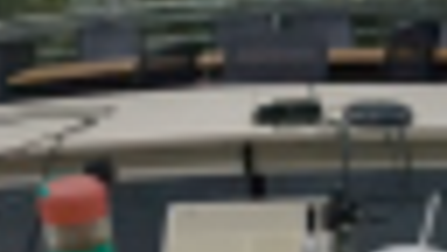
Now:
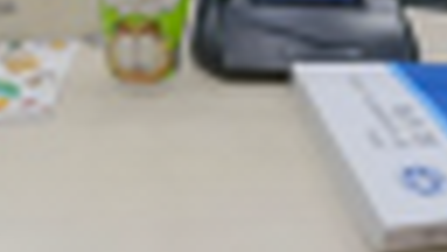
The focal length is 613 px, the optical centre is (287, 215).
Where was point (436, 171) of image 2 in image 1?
out of view
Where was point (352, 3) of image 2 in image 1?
out of view
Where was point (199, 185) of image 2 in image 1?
out of view
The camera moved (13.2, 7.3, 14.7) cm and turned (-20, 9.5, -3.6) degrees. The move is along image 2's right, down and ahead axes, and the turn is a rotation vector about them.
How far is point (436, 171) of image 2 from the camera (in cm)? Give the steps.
In image 1: out of view, so can't triangulate
Depth by eye ≈ 39.0 cm
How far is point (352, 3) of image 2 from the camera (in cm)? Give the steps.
In image 1: out of view, so can't triangulate
Depth by eye ≈ 55.7 cm
